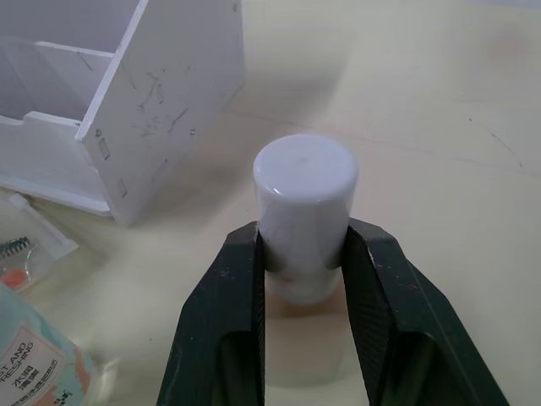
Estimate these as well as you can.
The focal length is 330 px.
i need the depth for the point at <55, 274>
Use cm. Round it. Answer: About 18 centimetres.
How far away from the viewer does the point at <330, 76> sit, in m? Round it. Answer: Estimated at 0.32 metres.
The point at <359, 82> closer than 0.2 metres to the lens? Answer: Nope.
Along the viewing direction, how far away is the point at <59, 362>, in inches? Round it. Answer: Roughly 5 inches.
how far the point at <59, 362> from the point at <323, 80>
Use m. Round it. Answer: My estimate is 0.29 metres.
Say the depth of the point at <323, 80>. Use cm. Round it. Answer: It's about 32 centimetres away.
